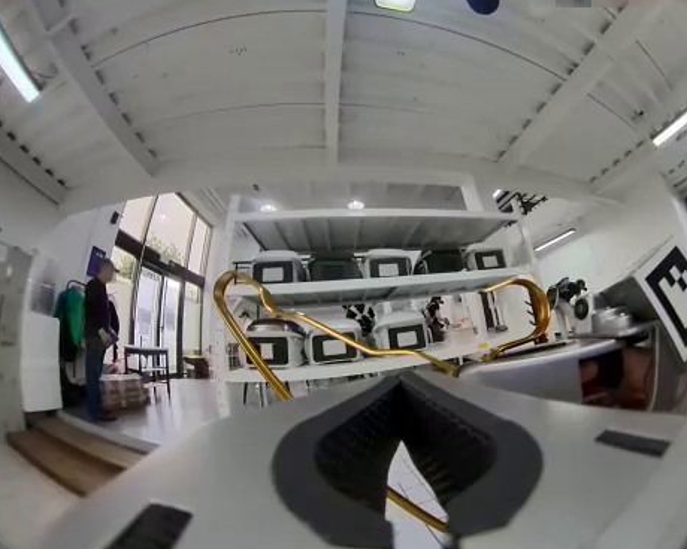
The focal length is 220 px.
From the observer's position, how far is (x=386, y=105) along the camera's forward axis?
1.526 metres

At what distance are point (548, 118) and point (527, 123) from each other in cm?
23.1

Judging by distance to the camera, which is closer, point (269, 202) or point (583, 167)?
point (583, 167)

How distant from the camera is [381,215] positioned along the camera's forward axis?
128.3 centimetres

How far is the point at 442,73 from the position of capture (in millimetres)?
1197

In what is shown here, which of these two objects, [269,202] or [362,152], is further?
[269,202]

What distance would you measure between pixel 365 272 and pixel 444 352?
63.3 centimetres

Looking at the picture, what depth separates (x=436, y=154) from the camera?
2.030 m

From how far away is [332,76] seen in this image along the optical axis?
1143 mm

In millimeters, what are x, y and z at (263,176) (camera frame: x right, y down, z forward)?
(-753, -882, 1968)

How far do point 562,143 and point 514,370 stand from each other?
3129mm

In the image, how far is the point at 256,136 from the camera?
1.809m

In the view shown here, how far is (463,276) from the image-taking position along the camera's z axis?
1.166 meters

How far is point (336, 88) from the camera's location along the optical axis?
48.44 inches

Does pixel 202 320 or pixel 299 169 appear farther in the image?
pixel 202 320

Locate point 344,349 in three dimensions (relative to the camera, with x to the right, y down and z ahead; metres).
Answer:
(-0.003, 0.393, 1.155)

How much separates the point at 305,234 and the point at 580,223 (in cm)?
555.4

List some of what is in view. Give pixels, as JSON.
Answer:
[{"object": "white planked ceiling", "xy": [245, 69]}]
